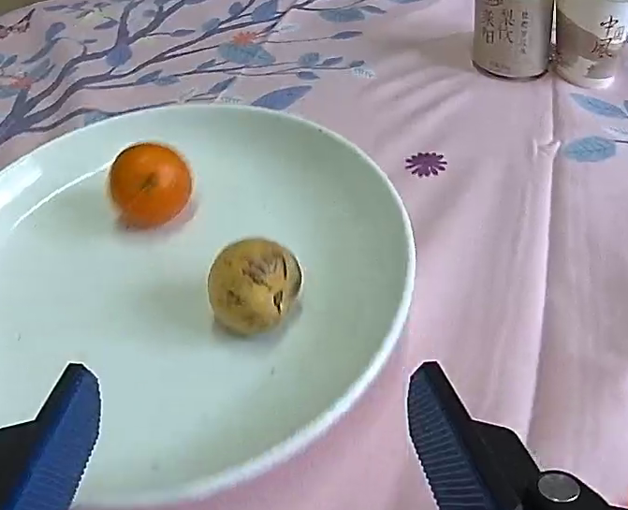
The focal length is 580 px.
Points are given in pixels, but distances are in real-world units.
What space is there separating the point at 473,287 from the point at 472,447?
0.634ft

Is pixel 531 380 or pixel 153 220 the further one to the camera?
pixel 153 220

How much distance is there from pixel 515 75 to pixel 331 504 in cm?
35.5

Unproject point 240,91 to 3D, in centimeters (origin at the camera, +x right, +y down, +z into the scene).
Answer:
(-5.6, -12.8, 43.8)

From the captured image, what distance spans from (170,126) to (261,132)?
5.9 cm

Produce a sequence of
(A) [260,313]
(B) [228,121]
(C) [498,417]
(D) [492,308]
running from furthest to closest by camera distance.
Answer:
(B) [228,121] > (D) [492,308] > (A) [260,313] > (C) [498,417]

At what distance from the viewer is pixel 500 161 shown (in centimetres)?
34.8

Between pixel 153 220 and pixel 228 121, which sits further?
pixel 228 121

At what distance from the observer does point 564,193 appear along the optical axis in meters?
0.317

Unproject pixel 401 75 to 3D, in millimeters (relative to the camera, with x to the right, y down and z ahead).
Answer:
(71, -141, 439)

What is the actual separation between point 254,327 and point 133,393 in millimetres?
61

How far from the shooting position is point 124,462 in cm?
21.0

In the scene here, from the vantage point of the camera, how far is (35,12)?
2.097 feet

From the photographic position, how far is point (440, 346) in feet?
0.830

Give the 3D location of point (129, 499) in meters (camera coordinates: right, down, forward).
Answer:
(-0.060, 0.082, 0.173)

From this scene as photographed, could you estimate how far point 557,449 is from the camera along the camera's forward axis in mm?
207

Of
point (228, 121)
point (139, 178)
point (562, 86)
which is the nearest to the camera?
point (139, 178)

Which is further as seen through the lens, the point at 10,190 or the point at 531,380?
the point at 10,190

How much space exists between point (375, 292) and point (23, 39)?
1.882 ft

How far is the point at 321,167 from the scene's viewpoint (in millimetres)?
314

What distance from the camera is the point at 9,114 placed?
17.74 inches

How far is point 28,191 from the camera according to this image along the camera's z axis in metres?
0.322
